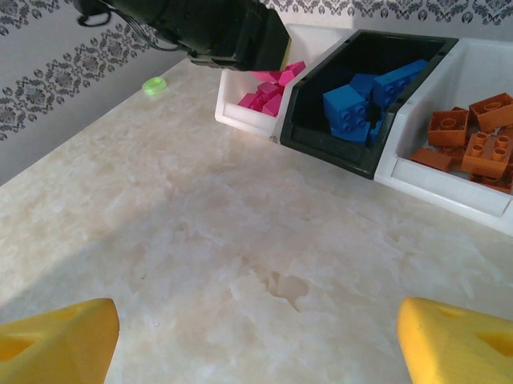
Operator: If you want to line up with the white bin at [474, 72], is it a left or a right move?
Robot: My answer: right.
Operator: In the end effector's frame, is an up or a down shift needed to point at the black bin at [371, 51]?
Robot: The gripper should go up.
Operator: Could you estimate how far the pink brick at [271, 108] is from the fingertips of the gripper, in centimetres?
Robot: That's about 35.6 cm.
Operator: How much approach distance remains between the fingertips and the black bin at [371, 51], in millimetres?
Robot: The black bin at [371, 51]: 368 mm.
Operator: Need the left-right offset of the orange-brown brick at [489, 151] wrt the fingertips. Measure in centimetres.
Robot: My estimate is 20.2 cm to the right.
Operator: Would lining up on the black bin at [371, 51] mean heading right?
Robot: Yes
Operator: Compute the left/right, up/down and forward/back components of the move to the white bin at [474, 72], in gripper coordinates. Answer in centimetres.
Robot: Move 23.4 cm to the right, 4.6 cm up and 28.8 cm forward.
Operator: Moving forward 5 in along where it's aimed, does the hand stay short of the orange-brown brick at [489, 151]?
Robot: Yes
